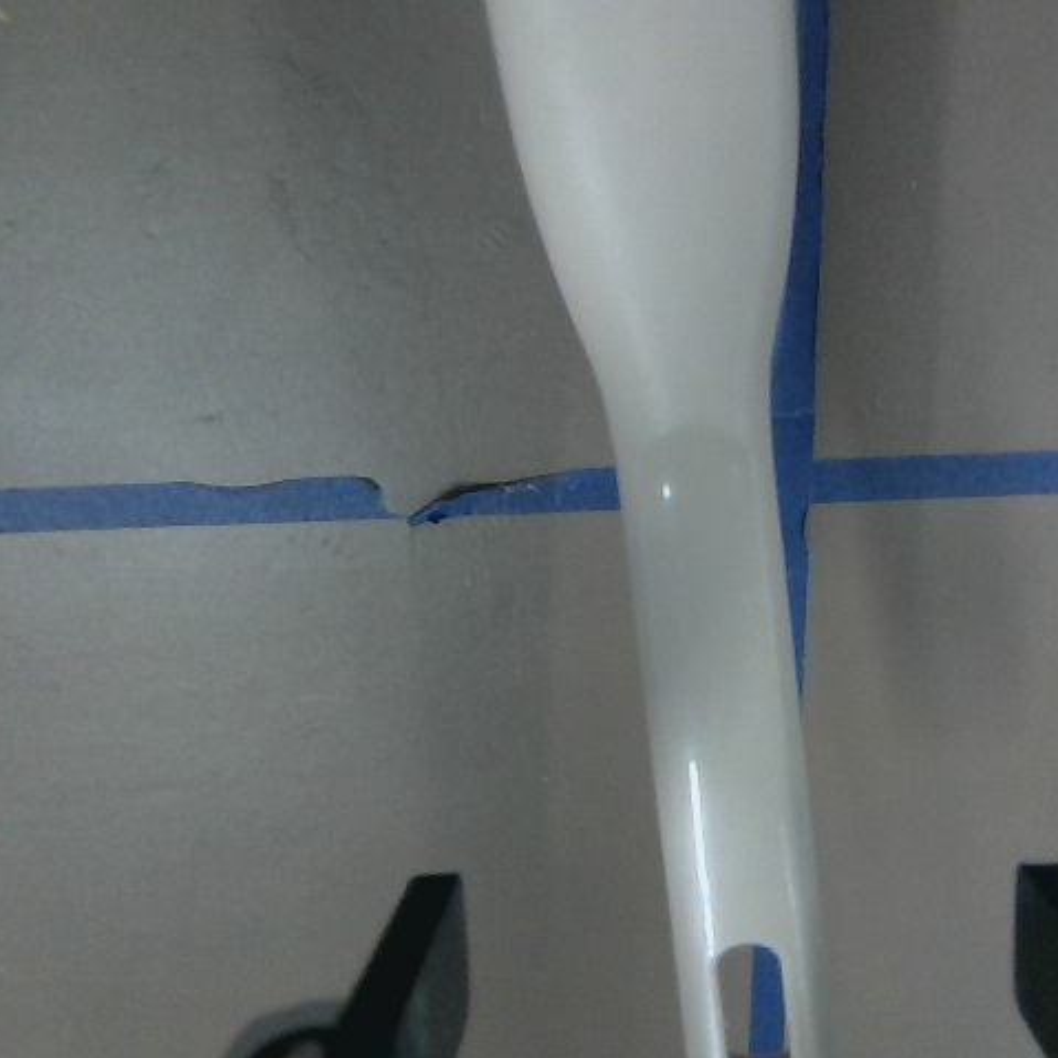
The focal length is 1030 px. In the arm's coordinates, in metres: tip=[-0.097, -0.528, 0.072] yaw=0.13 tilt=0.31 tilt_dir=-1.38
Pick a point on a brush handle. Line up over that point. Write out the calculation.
Brush handle: at (650, 109)
Going straight down, the gripper lands at: (732, 885)
Gap right in the picture ≈ -0.009 m
Gap up in the picture ≈ 0.114 m
Picture right, in the arm's axes = (cos(yaw), sin(yaw)) = (cos(0.13), sin(0.13)) = (0.992, 0.130)
Picture up, in the arm's axes = (-sin(yaw), cos(yaw)) = (-0.130, 0.992)
Move = gap right * picture right + gap up * picture up = -0.009 * (0.992, 0.130) + 0.114 * (-0.130, 0.992) = (-0.024, 0.112) m
New position = tip + move = (-0.097, -0.528) + (-0.024, 0.112) = (-0.121, -0.416) m
Distance to move = sqrt((-0.024)^2 + 0.112^2) = 0.115 m
Lined up to begin with (within 0.02 m)? 0.115 >= 0.02, so no
